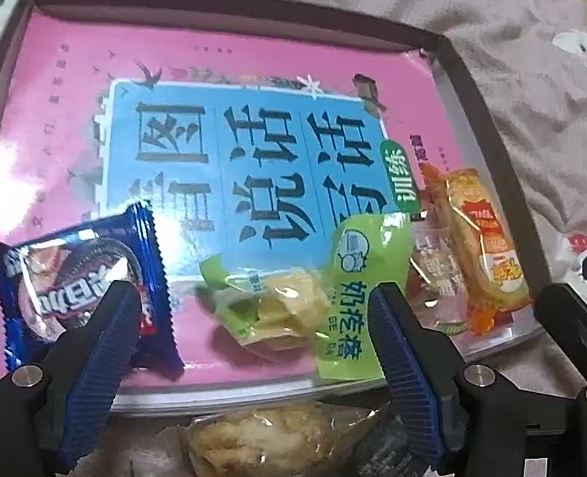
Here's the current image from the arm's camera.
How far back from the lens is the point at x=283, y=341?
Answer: About 17.2cm
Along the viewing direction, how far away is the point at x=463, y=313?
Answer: About 19.4cm
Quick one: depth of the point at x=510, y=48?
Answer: About 34.5cm
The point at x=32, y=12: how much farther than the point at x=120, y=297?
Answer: About 9.1cm
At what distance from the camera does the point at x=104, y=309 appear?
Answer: About 9.6cm
